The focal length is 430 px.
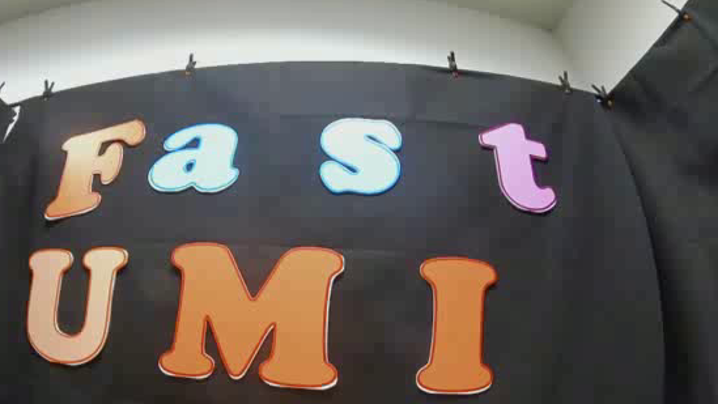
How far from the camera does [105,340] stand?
78.4cm

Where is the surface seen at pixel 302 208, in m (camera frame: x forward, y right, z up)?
(0.964, -0.125, -0.015)

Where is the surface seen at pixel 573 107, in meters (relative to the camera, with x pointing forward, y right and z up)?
(1.246, 0.692, 0.390)

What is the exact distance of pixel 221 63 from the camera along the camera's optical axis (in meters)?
1.427

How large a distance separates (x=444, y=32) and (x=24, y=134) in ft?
5.372

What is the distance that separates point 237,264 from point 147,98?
0.748 meters

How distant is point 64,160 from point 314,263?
0.864 metres

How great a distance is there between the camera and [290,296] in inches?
32.94

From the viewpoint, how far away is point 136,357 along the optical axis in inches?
30.13

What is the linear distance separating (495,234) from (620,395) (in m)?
0.521

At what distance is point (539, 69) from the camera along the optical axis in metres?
1.603

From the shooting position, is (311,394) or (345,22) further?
(345,22)

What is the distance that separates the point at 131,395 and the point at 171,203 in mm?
528

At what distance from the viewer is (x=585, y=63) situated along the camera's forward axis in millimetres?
1694

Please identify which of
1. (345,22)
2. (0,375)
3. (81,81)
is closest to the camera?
(0,375)

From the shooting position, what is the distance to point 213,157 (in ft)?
3.451

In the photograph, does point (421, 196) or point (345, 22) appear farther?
point (345, 22)

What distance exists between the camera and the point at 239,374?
74.9 cm

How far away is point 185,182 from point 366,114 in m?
0.517

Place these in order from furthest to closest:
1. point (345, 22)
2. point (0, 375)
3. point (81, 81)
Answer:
point (345, 22)
point (81, 81)
point (0, 375)

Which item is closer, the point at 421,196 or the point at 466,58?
the point at 421,196

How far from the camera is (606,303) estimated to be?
0.871m

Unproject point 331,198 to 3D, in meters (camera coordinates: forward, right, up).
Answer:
(0.982, -0.061, 0.011)
